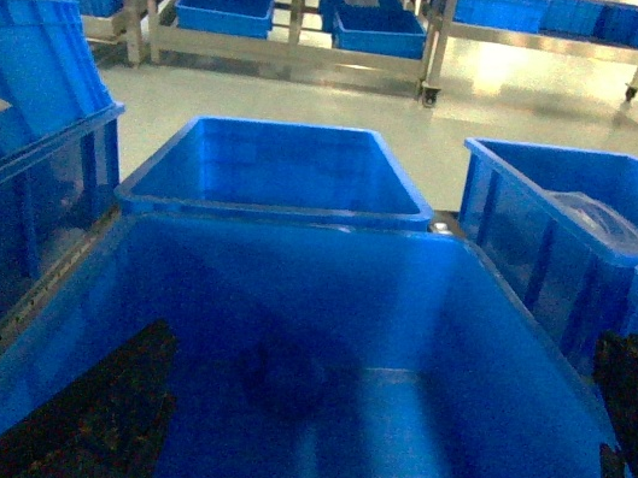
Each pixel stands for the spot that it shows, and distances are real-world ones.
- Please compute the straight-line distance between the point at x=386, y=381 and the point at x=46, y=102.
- 52 cm
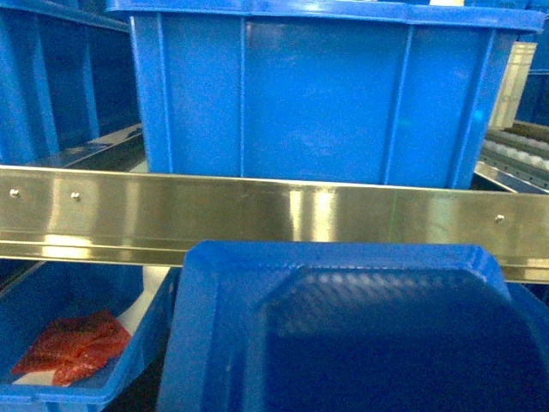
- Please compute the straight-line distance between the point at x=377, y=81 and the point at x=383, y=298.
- 26 cm
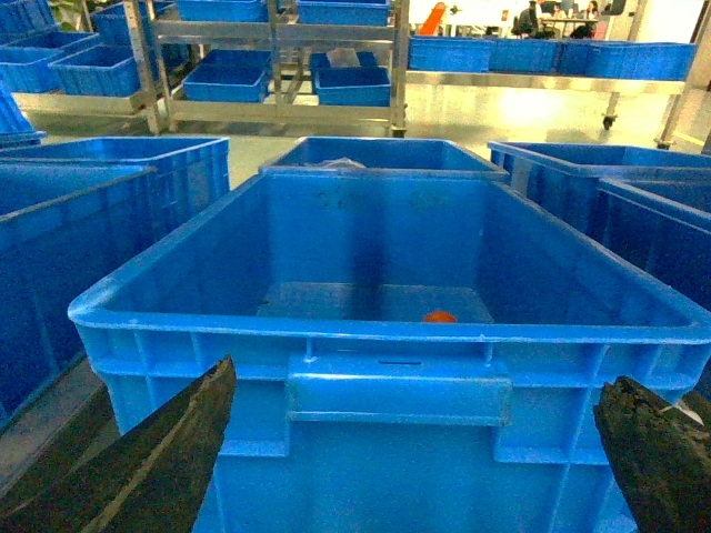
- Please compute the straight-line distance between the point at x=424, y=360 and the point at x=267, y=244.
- 43 cm
